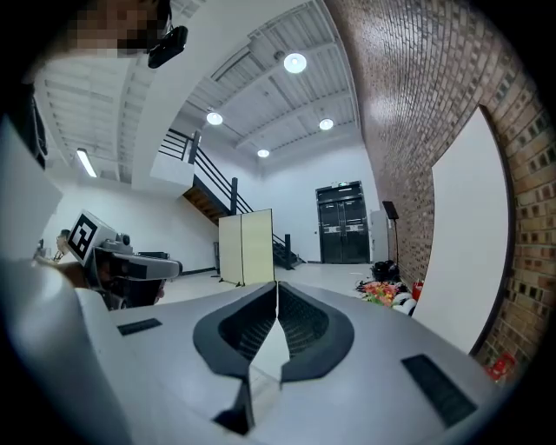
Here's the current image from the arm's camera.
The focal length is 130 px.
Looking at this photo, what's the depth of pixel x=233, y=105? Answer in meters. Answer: 3.82 m
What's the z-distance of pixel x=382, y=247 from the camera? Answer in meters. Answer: 3.34 m
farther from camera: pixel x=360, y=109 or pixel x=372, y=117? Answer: pixel x=360, y=109
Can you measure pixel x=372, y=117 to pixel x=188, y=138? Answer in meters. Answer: 4.94 m
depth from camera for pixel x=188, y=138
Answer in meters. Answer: 2.86 m
